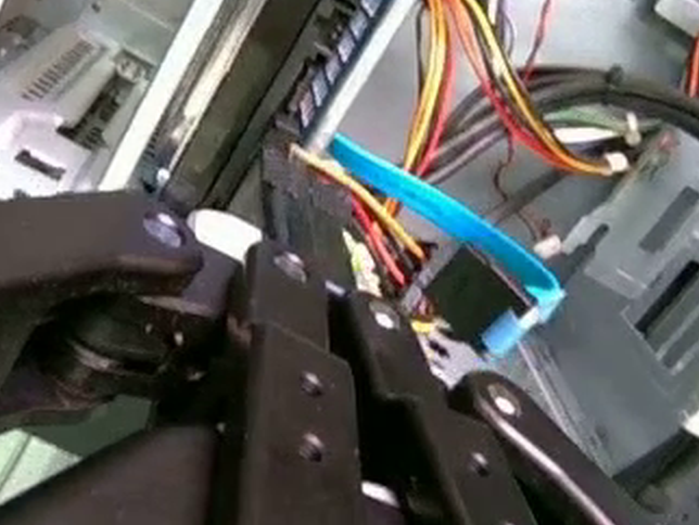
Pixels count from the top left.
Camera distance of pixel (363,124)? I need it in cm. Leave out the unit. 34.8
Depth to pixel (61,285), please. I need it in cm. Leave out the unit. 9.3
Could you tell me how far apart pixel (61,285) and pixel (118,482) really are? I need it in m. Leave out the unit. 0.028
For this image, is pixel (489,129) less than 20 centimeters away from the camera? no
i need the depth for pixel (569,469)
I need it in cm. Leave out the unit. 11.4
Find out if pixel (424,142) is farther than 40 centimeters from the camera no
